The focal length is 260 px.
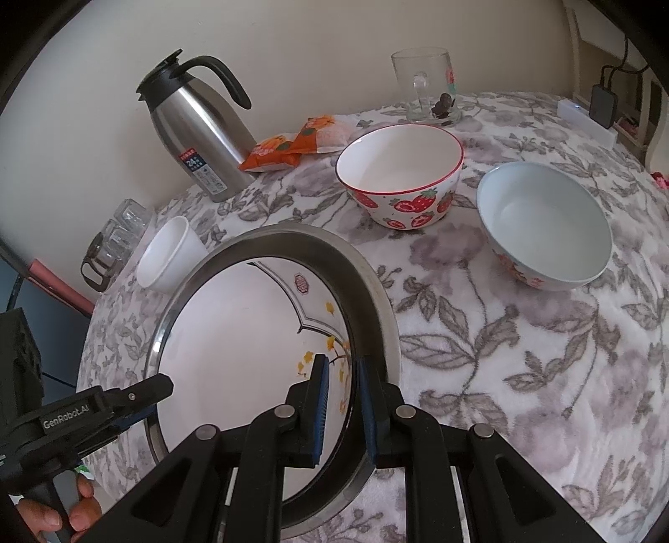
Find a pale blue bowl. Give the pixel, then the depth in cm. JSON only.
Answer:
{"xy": [543, 226], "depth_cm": 15.8}

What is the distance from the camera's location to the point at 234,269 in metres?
0.200

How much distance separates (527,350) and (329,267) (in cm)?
15.0

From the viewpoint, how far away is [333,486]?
98 mm

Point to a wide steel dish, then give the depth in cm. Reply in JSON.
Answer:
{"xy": [368, 284], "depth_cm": 14.0}

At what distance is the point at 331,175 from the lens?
30.2 centimetres

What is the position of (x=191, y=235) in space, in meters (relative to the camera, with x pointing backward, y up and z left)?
(-0.275, 0.073, 0.183)

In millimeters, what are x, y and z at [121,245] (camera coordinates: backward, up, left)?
(-434, 116, 513)

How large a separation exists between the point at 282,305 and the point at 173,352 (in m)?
0.119

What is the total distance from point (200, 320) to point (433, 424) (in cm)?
20.3

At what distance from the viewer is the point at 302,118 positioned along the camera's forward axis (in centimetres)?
41.6

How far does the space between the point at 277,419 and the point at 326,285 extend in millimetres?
96

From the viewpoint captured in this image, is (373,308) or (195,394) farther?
(195,394)

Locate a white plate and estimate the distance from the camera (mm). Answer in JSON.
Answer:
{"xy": [233, 334], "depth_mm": 192}

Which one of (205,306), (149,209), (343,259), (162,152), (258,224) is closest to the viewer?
(343,259)

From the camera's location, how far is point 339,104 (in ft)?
1.287

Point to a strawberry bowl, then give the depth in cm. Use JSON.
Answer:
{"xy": [401, 176], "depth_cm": 25.8}

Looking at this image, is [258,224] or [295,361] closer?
[295,361]

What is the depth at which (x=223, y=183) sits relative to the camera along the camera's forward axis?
0.356 meters

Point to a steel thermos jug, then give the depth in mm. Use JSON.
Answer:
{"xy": [196, 138], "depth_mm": 283}

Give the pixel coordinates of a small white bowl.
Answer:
[171,255]

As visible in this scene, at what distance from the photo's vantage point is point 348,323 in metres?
0.139

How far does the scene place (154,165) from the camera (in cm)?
45.5
